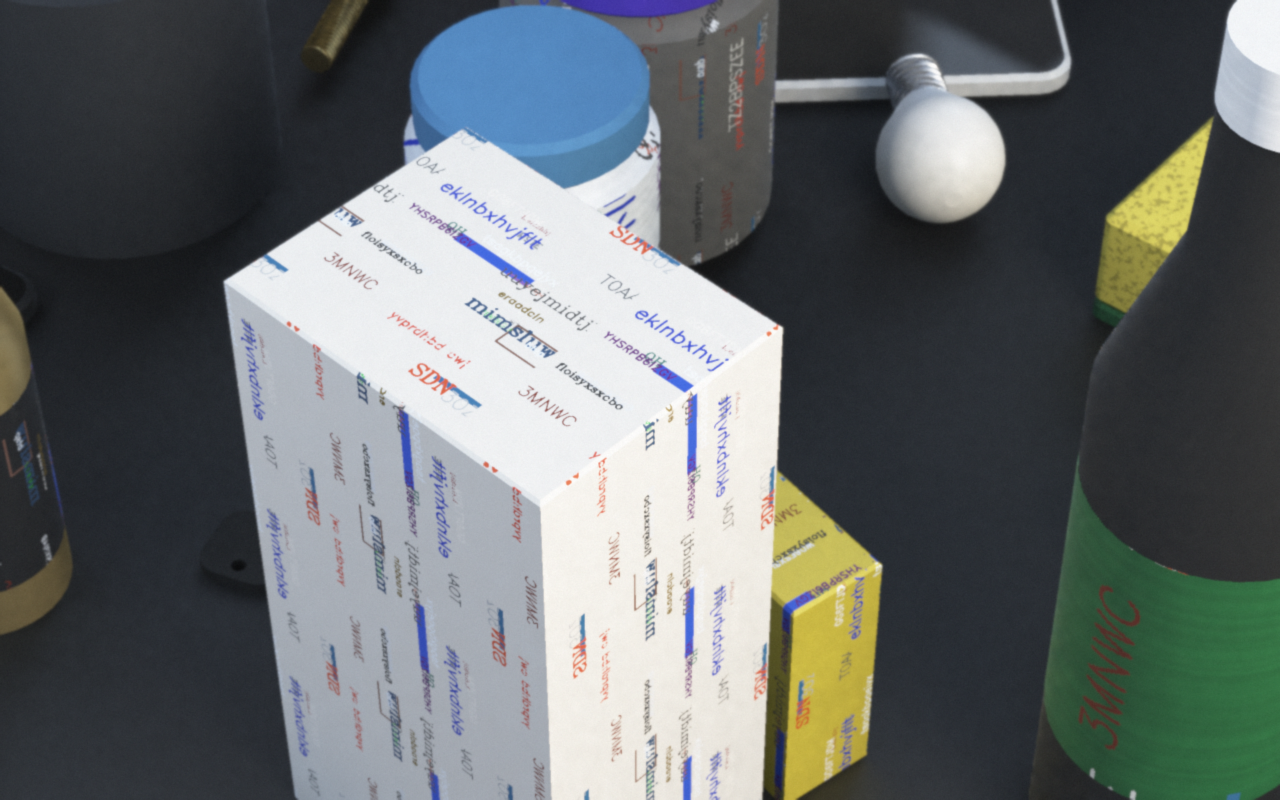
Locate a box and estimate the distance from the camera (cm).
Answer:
(508, 496), 54.0 cm

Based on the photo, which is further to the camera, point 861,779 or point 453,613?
point 861,779

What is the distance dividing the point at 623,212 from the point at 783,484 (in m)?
0.09

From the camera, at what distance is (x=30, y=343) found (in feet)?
2.64

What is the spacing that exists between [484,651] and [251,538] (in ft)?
0.60

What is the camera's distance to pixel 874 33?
89.0 centimetres

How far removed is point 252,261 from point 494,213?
0.25 meters

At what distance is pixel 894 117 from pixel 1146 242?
0.09 meters

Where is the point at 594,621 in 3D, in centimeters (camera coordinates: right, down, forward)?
(-0.9, 4.3, 57.0)

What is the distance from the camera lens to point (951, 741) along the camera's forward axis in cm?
70.6

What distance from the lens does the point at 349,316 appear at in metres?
0.57

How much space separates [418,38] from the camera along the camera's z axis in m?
0.90

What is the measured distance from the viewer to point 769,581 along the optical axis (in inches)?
24.34

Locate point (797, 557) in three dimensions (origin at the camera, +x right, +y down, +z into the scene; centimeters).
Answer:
(3.5, 3.5, 65.5)

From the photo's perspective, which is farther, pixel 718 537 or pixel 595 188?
pixel 595 188

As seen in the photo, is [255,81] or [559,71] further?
[255,81]

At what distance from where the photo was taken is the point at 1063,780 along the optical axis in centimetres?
65.9

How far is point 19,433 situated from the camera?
2.279ft
